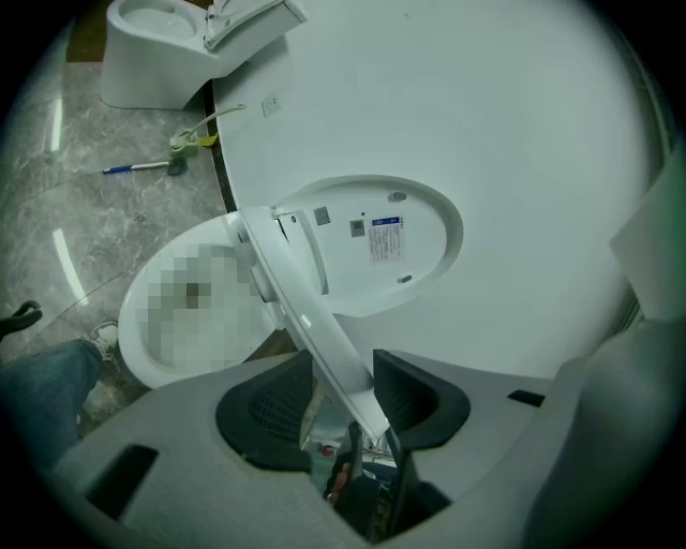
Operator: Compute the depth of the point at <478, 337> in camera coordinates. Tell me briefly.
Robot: Somewhere near 59.4 centimetres.
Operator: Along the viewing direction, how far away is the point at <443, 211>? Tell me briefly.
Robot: The camera is 41.1 centimetres from the point at <443, 211>.
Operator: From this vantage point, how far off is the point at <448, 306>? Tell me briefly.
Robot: Depth: 57.4 centimetres.
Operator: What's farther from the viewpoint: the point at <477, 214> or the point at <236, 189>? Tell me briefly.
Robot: Probably the point at <236, 189>.
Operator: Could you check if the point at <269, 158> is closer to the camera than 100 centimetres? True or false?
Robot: True
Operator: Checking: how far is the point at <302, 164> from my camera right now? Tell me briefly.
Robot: 51.9 centimetres from the camera.
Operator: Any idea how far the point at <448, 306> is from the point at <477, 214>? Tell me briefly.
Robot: Estimated: 35.8 centimetres.
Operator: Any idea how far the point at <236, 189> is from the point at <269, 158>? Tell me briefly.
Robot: My estimate is 25.2 centimetres.
